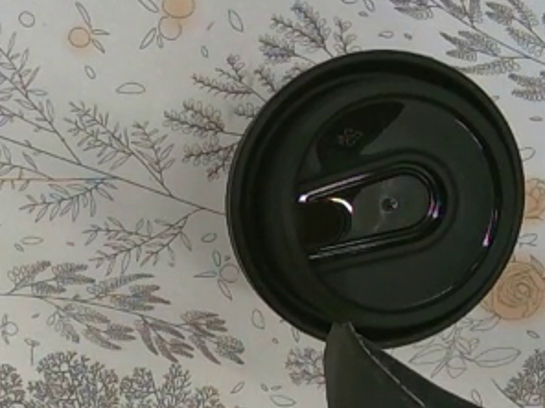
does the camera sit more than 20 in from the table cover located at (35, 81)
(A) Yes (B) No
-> B
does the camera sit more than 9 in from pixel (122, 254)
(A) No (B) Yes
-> B
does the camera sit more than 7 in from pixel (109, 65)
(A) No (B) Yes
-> B
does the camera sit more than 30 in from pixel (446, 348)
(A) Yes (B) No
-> B
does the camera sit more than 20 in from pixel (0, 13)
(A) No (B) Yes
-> A
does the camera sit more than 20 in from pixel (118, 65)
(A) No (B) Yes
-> A
